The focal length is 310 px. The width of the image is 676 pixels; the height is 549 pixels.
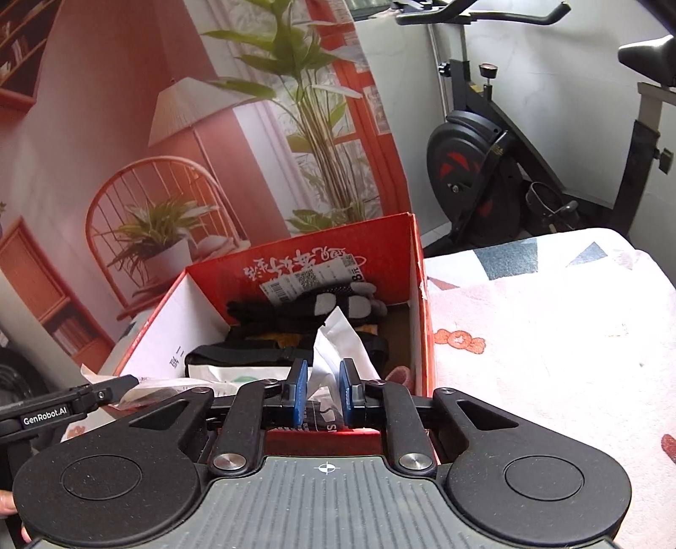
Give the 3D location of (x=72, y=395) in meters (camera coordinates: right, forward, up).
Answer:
(-0.168, 0.154, -0.067)

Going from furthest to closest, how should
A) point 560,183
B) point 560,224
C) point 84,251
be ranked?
point 84,251, point 560,183, point 560,224

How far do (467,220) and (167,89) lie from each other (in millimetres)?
1062

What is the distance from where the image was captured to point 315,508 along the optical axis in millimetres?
44

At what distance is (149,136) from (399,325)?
2.388 ft

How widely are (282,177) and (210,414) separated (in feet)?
2.639

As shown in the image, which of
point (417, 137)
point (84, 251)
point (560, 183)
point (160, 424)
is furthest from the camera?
point (417, 137)

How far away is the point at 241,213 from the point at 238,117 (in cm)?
26.1

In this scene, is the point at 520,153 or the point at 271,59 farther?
the point at 520,153

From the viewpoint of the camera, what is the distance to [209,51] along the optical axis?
0.566 m

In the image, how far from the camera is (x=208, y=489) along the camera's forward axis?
4.9cm

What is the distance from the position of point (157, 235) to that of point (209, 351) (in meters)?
0.566

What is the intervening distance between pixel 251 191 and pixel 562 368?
2.573 feet

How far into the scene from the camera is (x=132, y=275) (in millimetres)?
790

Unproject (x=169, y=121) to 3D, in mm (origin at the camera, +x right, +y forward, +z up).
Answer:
(-379, 630, 429)

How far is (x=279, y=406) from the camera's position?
0.093m

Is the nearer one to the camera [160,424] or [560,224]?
[160,424]

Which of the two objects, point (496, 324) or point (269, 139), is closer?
point (496, 324)

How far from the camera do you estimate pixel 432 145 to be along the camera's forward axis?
103.7 cm

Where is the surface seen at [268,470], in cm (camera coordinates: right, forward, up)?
(-1.0, 5.4, -3.4)

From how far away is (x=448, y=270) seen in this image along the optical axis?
16.96 inches

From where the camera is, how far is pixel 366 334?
34.0 cm

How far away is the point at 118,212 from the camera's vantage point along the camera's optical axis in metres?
0.692
